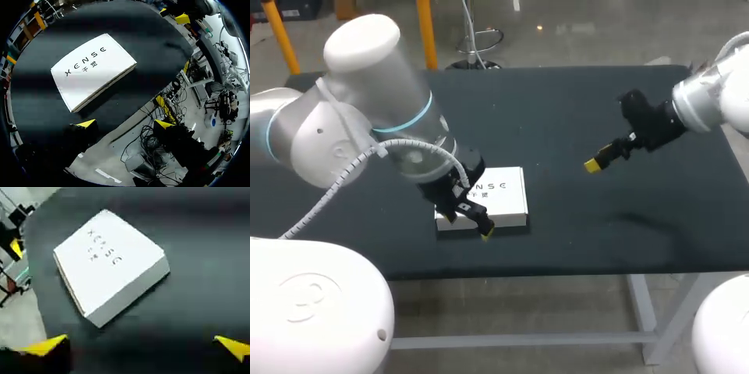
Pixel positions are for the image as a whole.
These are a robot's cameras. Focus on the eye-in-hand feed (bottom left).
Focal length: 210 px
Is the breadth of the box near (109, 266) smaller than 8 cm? Nope
